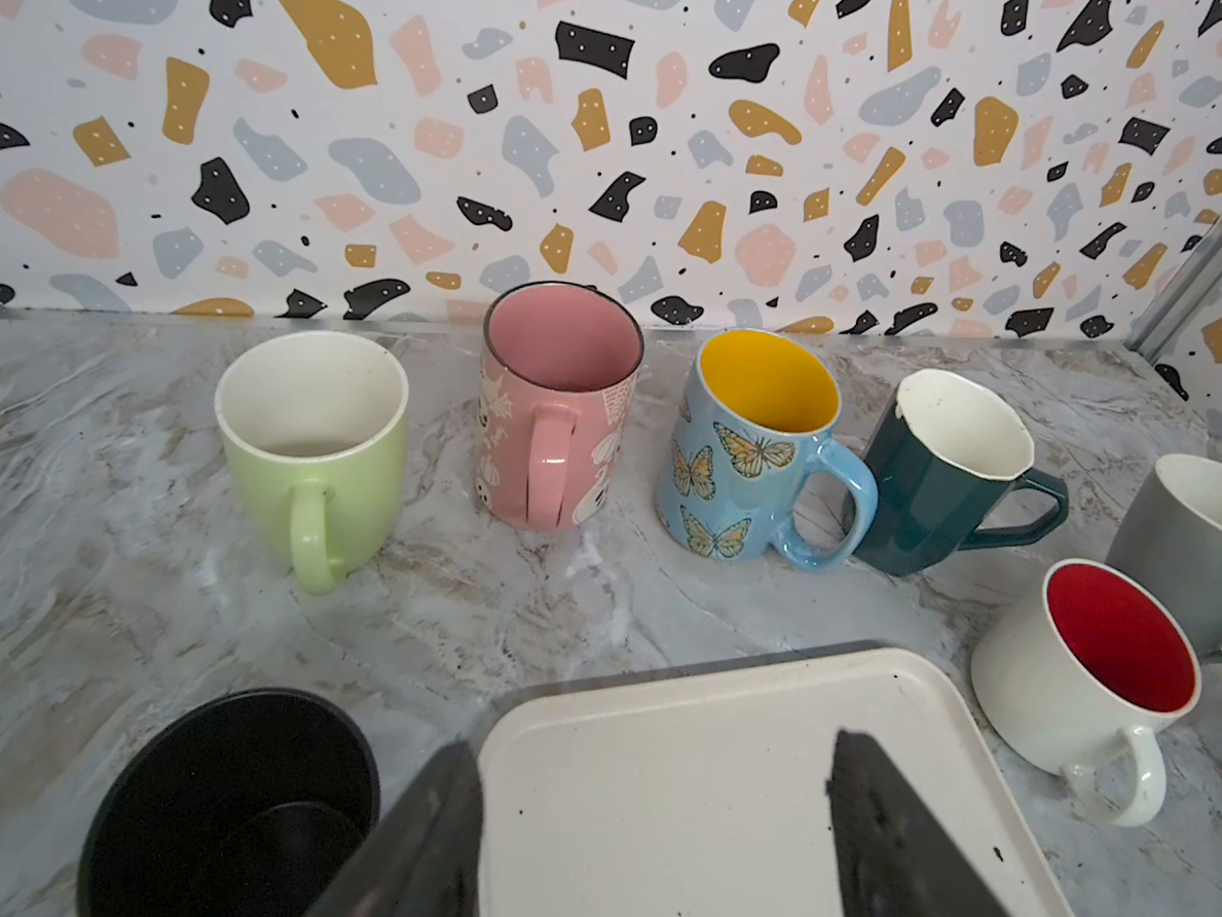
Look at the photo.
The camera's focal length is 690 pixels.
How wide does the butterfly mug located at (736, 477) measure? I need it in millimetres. 114mm
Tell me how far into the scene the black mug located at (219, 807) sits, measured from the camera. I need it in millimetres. 262mm
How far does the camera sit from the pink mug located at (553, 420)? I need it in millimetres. 335mm
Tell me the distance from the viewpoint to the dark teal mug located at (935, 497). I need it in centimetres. 39.6cm
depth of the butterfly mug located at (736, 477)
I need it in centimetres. 38.4cm
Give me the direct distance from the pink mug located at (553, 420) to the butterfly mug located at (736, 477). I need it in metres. 0.110m
